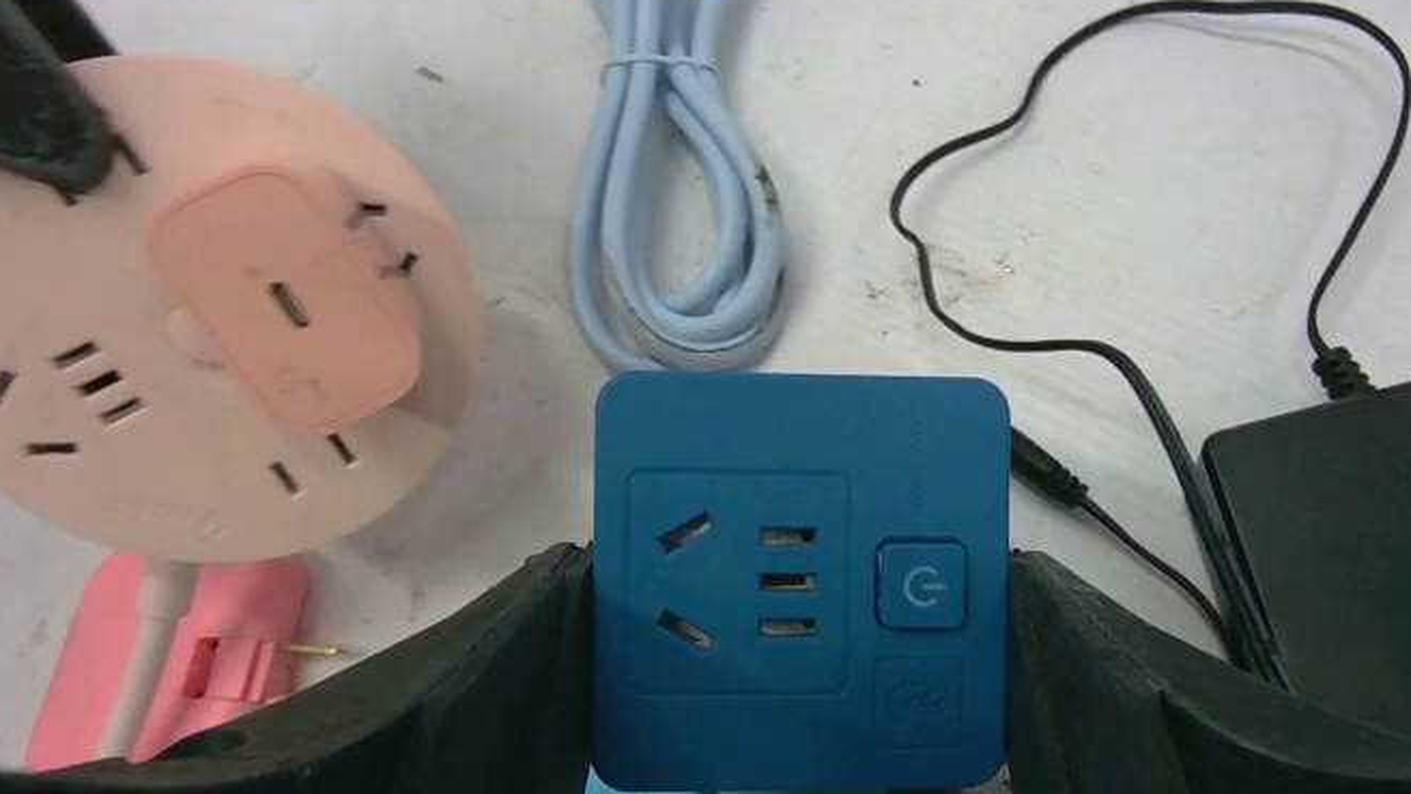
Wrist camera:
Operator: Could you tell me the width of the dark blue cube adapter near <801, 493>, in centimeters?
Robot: 5.7 centimeters
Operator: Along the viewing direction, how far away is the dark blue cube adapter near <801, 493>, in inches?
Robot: 5.1 inches
